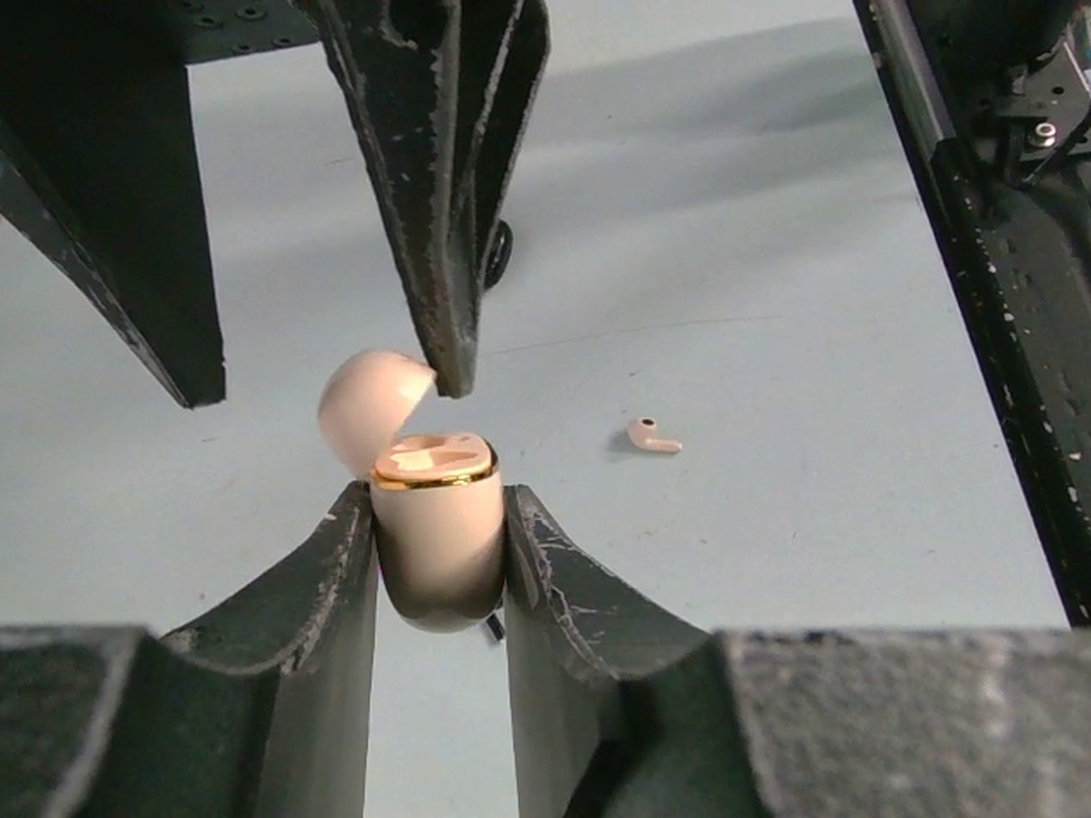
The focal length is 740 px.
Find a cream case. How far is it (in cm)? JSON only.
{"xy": [433, 476], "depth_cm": 11.6}
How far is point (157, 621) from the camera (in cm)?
44.6
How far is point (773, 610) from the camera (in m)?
0.373
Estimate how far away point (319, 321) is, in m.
0.511
